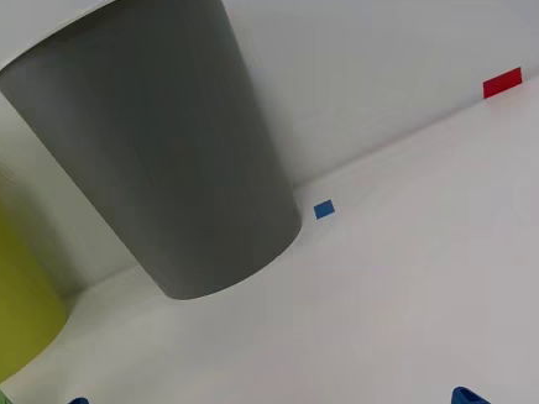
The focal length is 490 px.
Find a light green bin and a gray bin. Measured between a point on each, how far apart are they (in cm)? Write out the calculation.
Light green bin: at (6, 290), depth ≈ 46.2 cm
Gray bin: at (162, 143), depth ≈ 36.0 cm
Offset in the image plane ≈ 20.7 cm
Depth offset = 46.2 − 36.0 = 10.2 cm
Distance = √(offset in the image plane² + depth offset²) = √(20.7² + 10.2²) = 23.1 cm
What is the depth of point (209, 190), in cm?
38.6
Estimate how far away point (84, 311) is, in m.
0.540
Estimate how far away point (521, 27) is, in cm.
52.4
